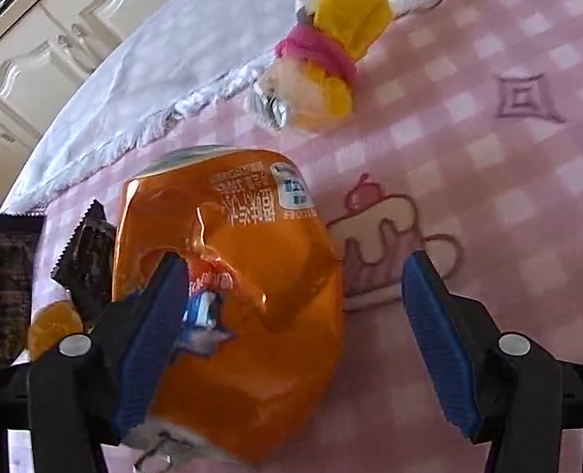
The spot at pixel [400, 142] and the spot at pixel [311, 462]: which is further from the camera? Answer: Looking at the spot at pixel [400, 142] and the spot at pixel [311, 462], the one further back is the spot at pixel [400, 142].
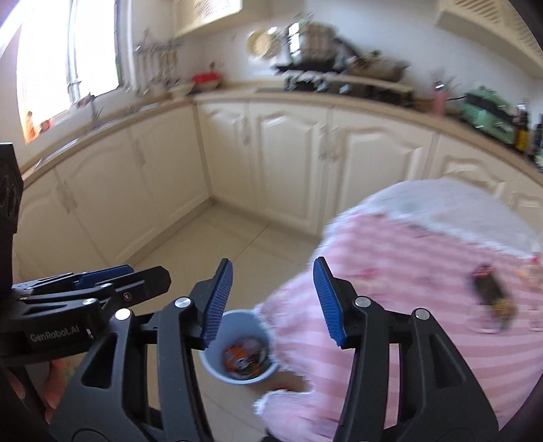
The spot at pixel [118, 202] and the spot at pixel [311, 316]: which is further from the camera? Answer: Looking at the spot at pixel [118, 202] and the spot at pixel [311, 316], the one further back is the spot at pixel [118, 202].
